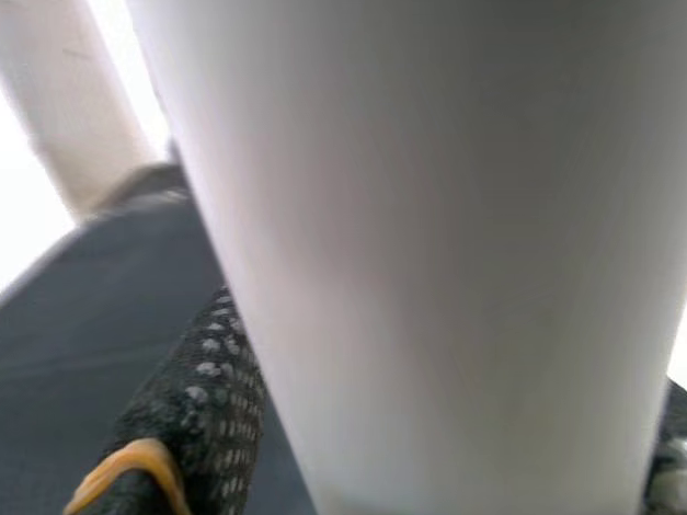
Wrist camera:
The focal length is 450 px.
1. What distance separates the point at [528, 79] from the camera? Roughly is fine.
approximately 4 cm
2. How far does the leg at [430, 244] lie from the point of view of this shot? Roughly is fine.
approximately 5 cm
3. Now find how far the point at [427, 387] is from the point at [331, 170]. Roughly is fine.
approximately 3 cm
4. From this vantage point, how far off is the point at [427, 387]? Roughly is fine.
approximately 6 cm
